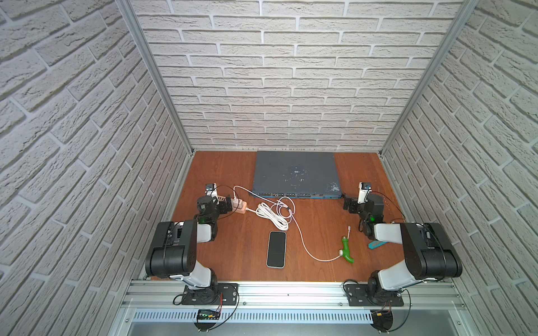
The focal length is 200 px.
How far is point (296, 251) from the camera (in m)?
0.859
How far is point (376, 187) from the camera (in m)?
1.072
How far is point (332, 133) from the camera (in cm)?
116.5
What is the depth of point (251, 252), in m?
0.857
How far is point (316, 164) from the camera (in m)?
1.114
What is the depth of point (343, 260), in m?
0.838
